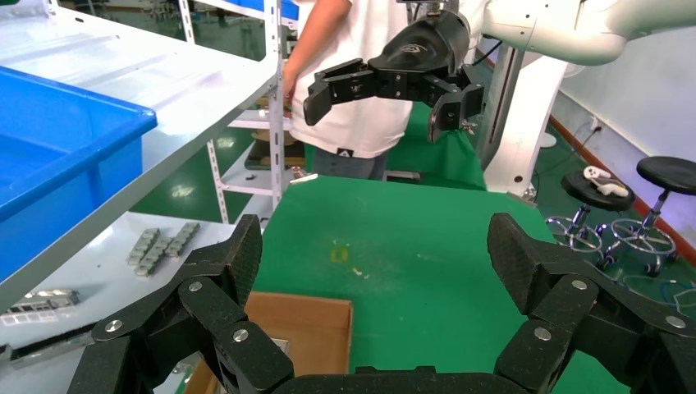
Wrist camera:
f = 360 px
**Question:** how far behind the spot at (39, 88), depth-wise, is the spot at (327, 217) (cm)? Round it.
**Answer:** 45 cm

**Question:** how far behind the spot at (386, 286), depth-wise, is the spot at (665, 153) (cm)? Round it.
**Answer:** 170 cm

**Question:** how far behind the spot at (99, 204), depth-wise, is the spot at (650, 82) (cm)? Round it.
**Answer:** 221 cm

**Question:** Distance of the spot at (88, 299) from the lens (cm)? Round it.
**Answer:** 69 cm

**Question:** What's the distance between the spot at (88, 299) and the spot at (650, 82) (cm)? Round it.
**Answer:** 338 cm

